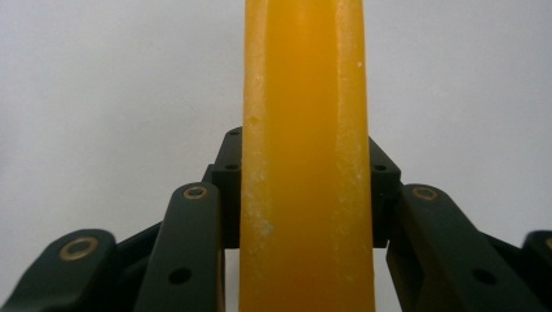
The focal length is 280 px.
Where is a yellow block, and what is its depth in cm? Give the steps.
Pixel: (305, 243)
Edges: (244, 156), (367, 156)
Apparent size = 367 − 244 = 123 px
Physical size ≈ 3.3 cm
Distance = focal length × physical size ÷ apparent size = 280 × 3.3 ÷ 123 = 7.5 cm
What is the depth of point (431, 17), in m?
0.19
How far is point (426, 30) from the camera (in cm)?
19.1
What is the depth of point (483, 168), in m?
0.17
